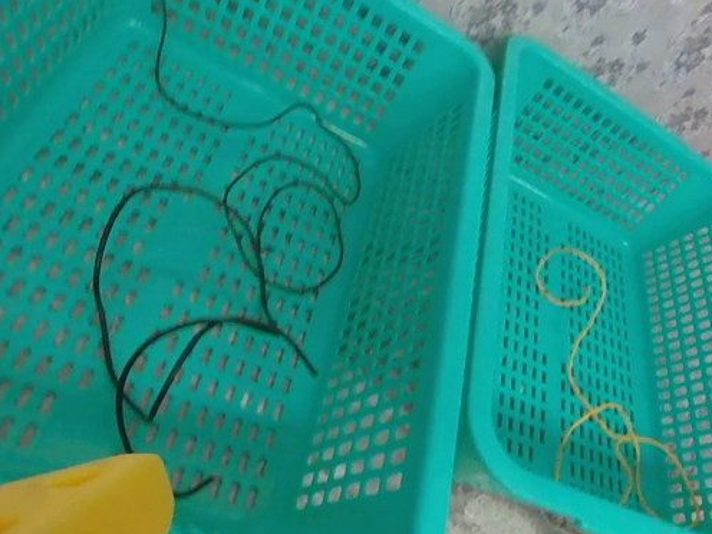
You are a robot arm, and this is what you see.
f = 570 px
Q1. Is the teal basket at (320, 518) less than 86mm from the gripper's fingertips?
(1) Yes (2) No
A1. 2

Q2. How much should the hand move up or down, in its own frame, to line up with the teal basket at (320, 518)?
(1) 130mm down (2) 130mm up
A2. 1

